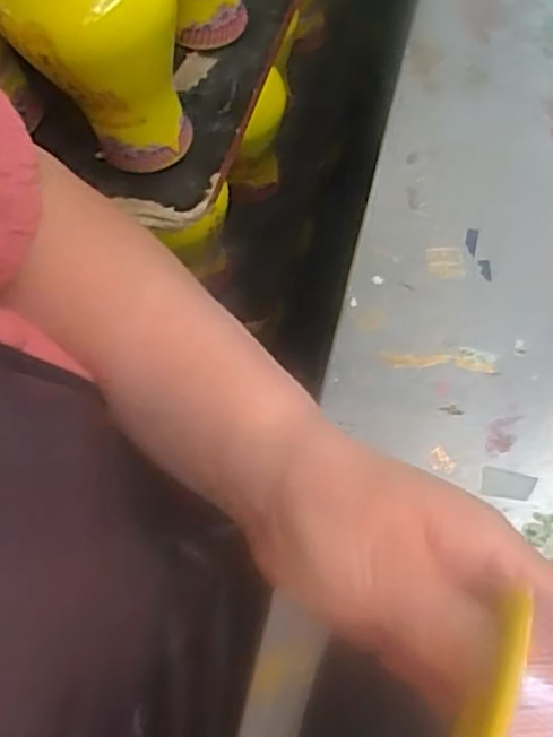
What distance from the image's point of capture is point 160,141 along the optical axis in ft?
1.82

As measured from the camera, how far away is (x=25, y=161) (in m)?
0.32

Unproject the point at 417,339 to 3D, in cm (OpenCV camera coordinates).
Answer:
(8.6, -2.0, 41.7)

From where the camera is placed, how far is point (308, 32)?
0.88 metres

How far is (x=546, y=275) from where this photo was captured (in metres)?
0.42

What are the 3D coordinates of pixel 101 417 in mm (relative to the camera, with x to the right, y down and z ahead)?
(-66, 16, 315)

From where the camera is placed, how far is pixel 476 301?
42.3cm

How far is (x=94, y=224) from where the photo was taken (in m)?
0.36

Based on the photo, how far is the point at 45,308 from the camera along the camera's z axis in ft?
1.10

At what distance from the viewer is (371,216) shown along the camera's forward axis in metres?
0.45

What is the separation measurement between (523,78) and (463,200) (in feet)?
0.41

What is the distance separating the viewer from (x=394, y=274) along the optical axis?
0.43 m

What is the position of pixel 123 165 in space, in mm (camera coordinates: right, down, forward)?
(-109, -159, 571)
